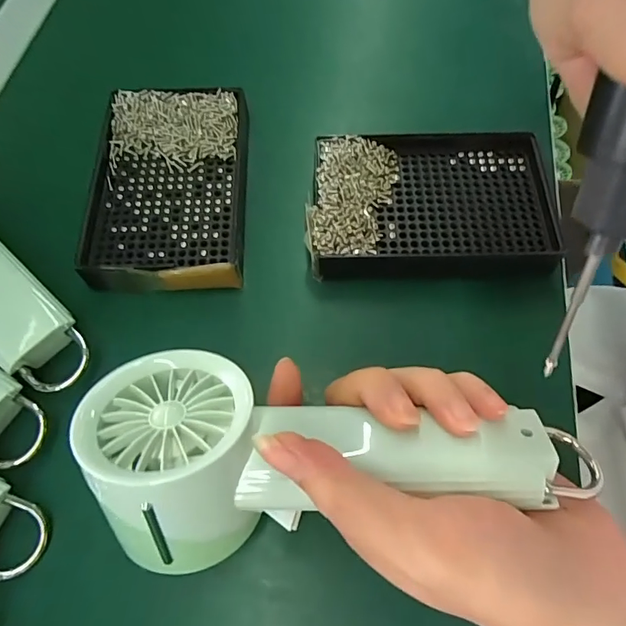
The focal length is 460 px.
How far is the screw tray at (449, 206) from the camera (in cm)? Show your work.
Edges: (305, 212), (557, 209)
Real size ≈ 15.1 cm
Apparent size = √((557 − 305)² + (212 − 209)²) = 252 px
Depth = focal length × real size / apparent size = 460 × 15.1 / 252 = 27.6 cm
